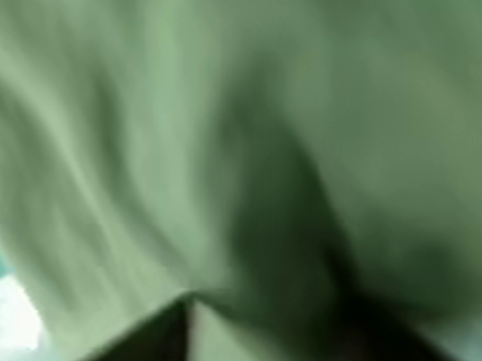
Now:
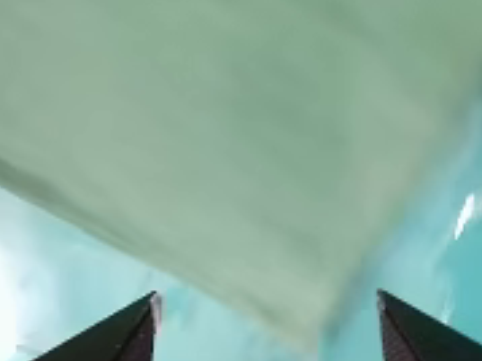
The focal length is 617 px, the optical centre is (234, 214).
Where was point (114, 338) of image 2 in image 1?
on the gripper
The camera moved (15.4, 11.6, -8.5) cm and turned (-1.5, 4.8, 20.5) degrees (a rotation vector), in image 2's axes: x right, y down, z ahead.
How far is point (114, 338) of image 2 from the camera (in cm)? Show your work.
In image 1: it moves with the camera, so can't triangulate
Depth ≈ 13.5 cm
